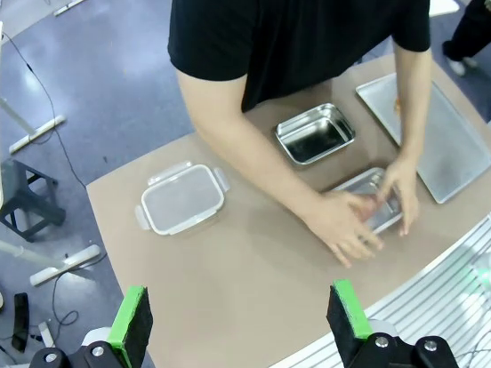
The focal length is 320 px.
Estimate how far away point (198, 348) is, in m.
0.66
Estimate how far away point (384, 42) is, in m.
2.09
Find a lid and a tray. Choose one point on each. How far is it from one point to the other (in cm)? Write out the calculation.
Lid: pixel (185, 195), depth ≈ 77.1 cm
Tray: pixel (320, 131), depth ≈ 82.7 cm
Difference across the image ≈ 38.7 cm
Depth difference = 82.7 − 77.1 = 5.6 cm
Total distance = √(difference across the image² + depth difference²) = √(38.7² + 5.6²) = 39.1 cm
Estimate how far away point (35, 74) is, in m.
2.03
